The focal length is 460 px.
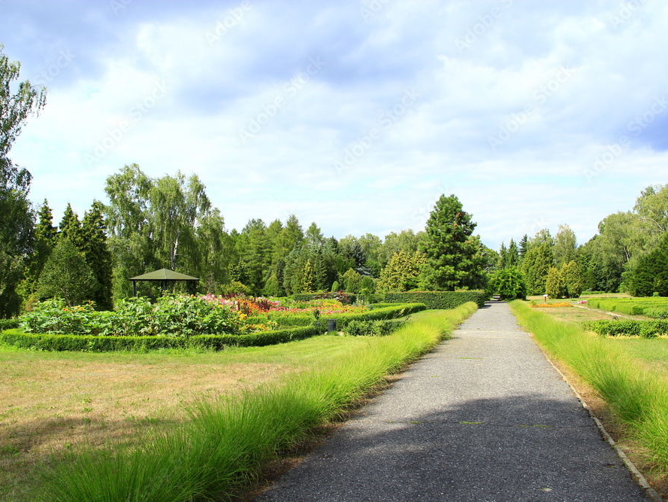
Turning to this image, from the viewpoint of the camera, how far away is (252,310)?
15.7m

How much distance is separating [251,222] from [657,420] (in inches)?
2999

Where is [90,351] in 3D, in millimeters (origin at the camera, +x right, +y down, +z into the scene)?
(-5540, 2273, 10372)

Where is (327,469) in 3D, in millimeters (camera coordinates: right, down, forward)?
(-54, 1691, 3574)

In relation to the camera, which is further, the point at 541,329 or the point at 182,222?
the point at 182,222

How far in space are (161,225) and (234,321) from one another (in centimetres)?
1915

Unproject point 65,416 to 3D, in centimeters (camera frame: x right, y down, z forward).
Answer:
(-289, 178, 491)

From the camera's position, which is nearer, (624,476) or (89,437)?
(624,476)

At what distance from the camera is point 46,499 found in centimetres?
241

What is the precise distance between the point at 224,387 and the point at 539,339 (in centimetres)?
858

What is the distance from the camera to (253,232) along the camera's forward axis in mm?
66102

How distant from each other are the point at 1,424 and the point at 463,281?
3585 cm

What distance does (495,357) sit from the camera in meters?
9.49

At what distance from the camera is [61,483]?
2.50 meters

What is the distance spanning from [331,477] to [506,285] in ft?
141

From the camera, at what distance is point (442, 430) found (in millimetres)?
4537

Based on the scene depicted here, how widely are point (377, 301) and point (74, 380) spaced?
27219mm

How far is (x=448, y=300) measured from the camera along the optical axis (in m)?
32.7

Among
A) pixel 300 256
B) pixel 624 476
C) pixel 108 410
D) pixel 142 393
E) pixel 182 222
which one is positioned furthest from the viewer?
pixel 300 256

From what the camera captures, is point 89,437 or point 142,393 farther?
point 142,393

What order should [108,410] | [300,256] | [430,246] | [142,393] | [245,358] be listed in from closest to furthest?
[108,410] < [142,393] < [245,358] < [430,246] < [300,256]

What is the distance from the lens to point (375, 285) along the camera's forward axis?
153ft

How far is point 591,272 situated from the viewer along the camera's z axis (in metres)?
54.4
